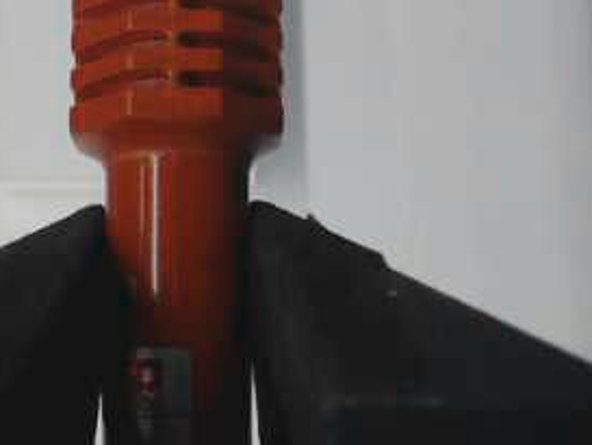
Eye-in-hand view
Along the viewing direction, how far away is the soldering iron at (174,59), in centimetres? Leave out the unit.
14.4
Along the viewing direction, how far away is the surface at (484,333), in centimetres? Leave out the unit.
10.0
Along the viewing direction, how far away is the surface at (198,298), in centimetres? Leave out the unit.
14.4
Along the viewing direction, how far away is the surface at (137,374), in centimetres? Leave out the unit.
14.3
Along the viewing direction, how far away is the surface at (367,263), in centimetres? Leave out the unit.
12.3
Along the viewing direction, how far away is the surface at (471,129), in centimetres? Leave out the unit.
31.7
